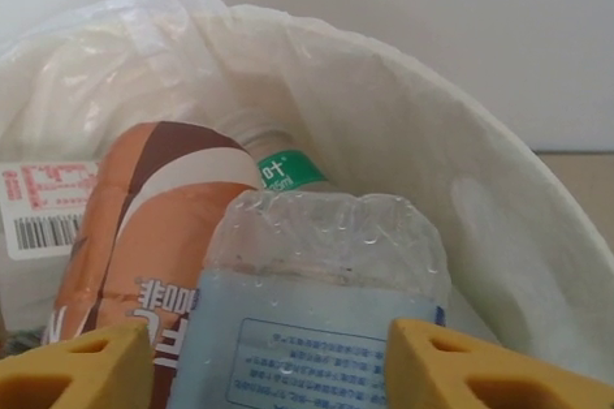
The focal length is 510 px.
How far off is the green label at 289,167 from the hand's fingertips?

About 122 millimetres

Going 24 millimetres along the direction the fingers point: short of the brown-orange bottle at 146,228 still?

Yes

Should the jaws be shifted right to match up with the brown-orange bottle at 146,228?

No

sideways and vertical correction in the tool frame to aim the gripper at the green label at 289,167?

Right: 7 millimetres; down: 26 millimetres

